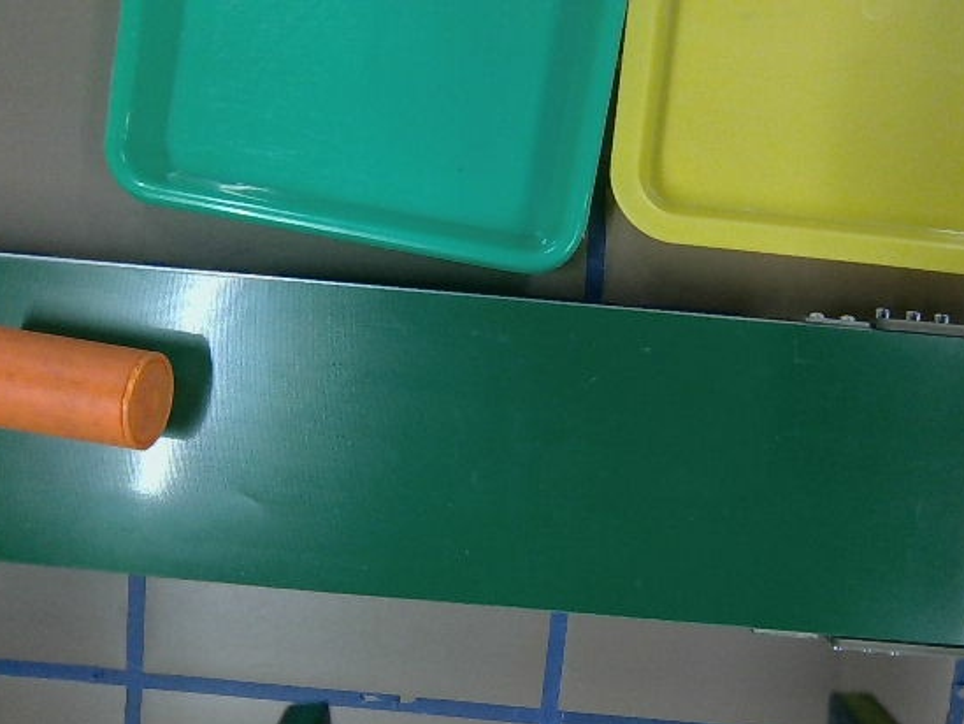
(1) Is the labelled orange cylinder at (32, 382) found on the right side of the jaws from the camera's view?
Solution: No.
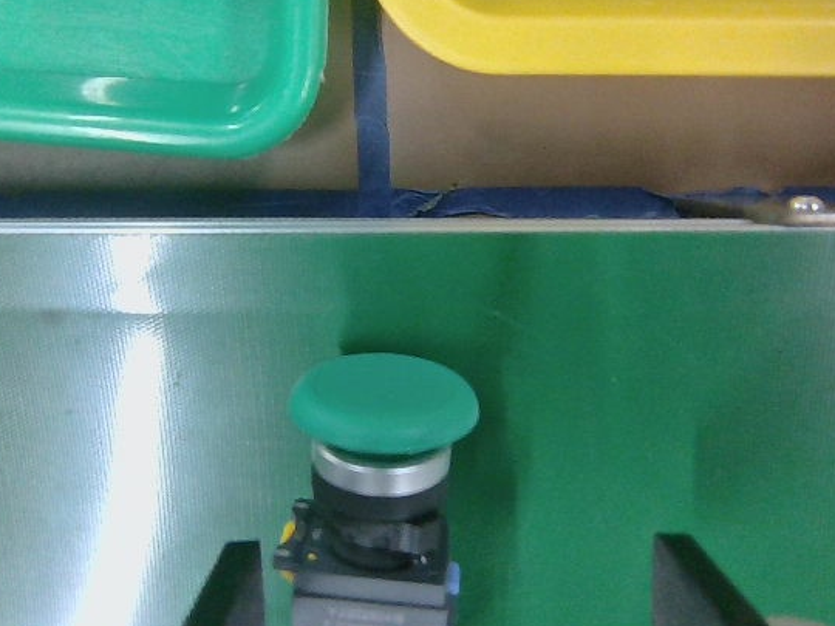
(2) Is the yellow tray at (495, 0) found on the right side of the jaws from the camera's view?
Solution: Yes.
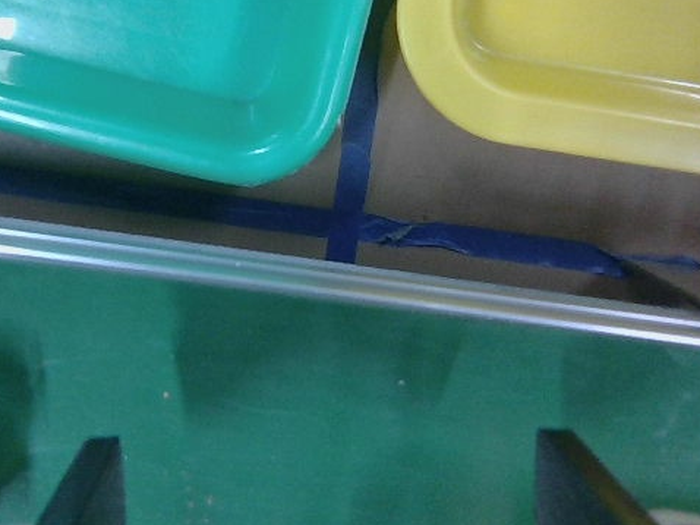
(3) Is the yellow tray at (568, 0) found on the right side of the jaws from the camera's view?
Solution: Yes.
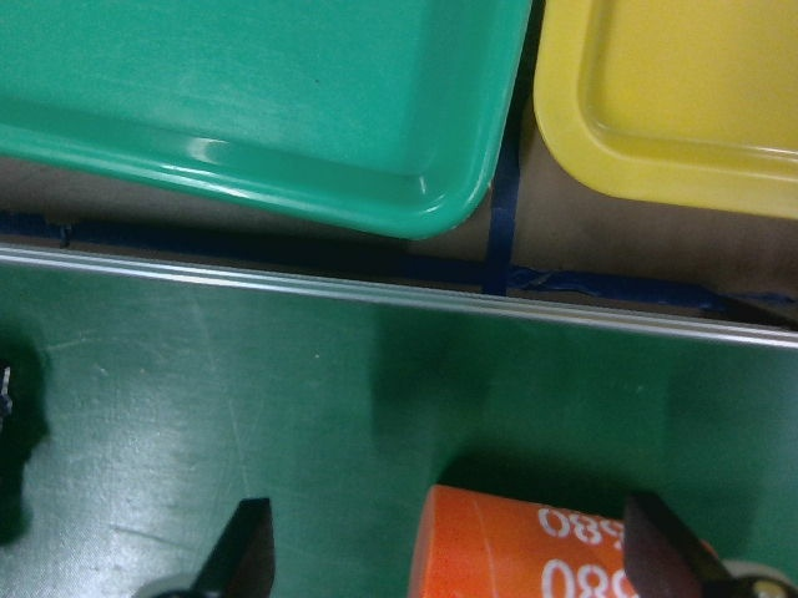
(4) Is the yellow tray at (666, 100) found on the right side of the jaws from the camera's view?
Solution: Yes.
